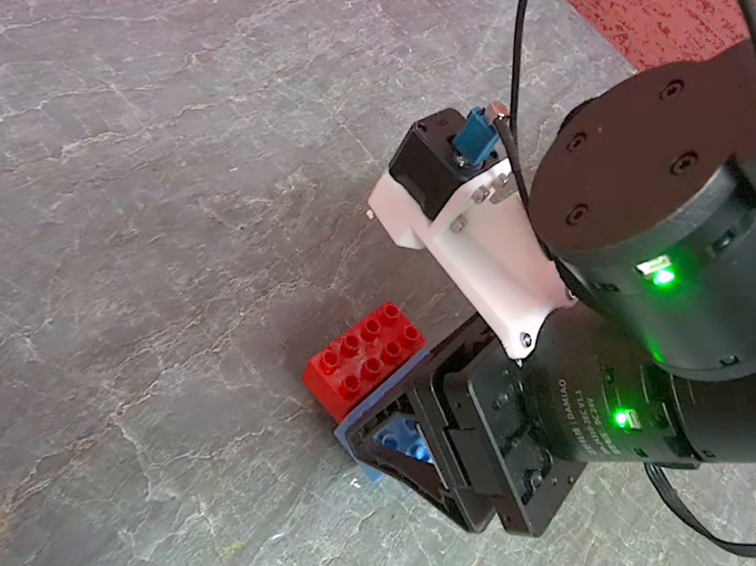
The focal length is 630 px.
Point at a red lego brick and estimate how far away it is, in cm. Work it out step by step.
Position in the image: (347, 368)
Opposite edges: (317, 397), (405, 317)
Apparent size = sqrt((405 - 317)^2 + (397 - 317)^2) = 119 px
True size ≈ 6.6 cm
Distance from the camera = focal length * true size / apparent size = 630 * 6.6 / 119 = 34.9 cm
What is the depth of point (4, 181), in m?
0.358
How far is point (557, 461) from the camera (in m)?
0.247
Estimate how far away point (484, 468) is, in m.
0.233
